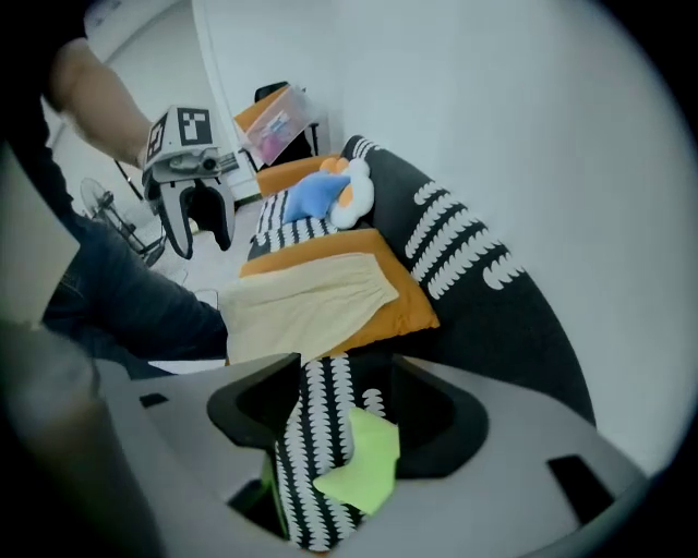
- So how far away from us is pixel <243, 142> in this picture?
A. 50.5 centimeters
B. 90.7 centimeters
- B
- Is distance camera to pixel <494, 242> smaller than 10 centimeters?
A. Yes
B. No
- B
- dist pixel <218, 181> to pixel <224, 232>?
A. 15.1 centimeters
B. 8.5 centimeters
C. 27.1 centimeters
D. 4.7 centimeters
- B
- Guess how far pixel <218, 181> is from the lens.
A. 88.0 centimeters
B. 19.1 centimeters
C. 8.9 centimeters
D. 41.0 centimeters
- B
